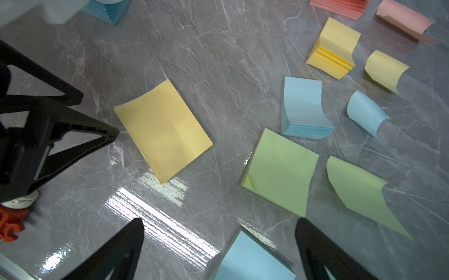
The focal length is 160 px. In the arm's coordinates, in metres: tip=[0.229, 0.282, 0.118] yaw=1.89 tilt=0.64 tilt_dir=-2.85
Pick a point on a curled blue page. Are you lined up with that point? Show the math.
Curled blue page: at (365, 111)
Going straight down, the gripper lands at: (219, 195)
Gap right in the image ≈ 0.203 m
Gap up in the image ≈ 0.106 m
Image right, in the arm's axes = (cos(yaw), sin(yaw)) = (cos(1.89), sin(1.89)) = (-0.314, 0.949)
Image up, in the arm's axes = (-sin(yaw), cos(yaw)) = (-0.949, -0.314)
Move = gap right × image right + gap up × image up = 0.203 × (-0.314, 0.949) + 0.106 × (-0.949, -0.314) = (-0.164, 0.159) m
Target = tip + move = (0.229, 0.282) + (-0.164, 0.159) = (0.065, 0.441) m
Length of the move = √((-0.164)² + 0.159²) = 0.228 m
Lined up (within 0.02 m)? 0.228 ≥ 0.02, so no
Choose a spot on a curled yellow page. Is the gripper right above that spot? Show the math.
Curled yellow page: at (386, 69)
Going straight down, the gripper lands at: (219, 195)
Gap right in the image ≈ 0.243 m
Gap up in the image ≈ 0.166 m
Image right, in the arm's axes = (cos(yaw), sin(yaw)) = (cos(1.89), sin(1.89)) = (-0.314, 0.949)
Image up, in the arm's axes = (-sin(yaw), cos(yaw)) = (-0.949, -0.314)
Move = gap right × image right + gap up × image up = 0.243 × (-0.314, 0.949) + 0.166 × (-0.949, -0.314) = (-0.234, 0.178) m
Target = tip + move = (0.229, 0.282) + (-0.234, 0.178) = (-0.005, 0.460) m
Length of the move = √((-0.234)² + 0.178²) = 0.294 m
Lined up (within 0.02 m)? 0.294 ≥ 0.02, so no
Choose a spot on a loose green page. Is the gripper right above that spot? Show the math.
Loose green page: at (364, 194)
Going straight down, the gripper lands at: (219, 195)
Gap right in the image ≈ 0.184 m
Gap up in the image ≈ 0.002 m
Image right, in the arm's axes = (cos(yaw), sin(yaw)) = (cos(1.89), sin(1.89)) = (-0.314, 0.949)
Image up, in the arm's axes = (-sin(yaw), cos(yaw)) = (-0.949, -0.314)
Move = gap right × image right + gap up × image up = 0.184 × (-0.314, 0.949) + 0.002 × (-0.949, -0.314) = (-0.060, 0.174) m
Target = tip + move = (0.229, 0.282) + (-0.060, 0.174) = (0.169, 0.456) m
Length of the move = √((-0.060)² + 0.174²) = 0.184 m
Lined up (within 0.02 m)? 0.184 ≥ 0.02, so no
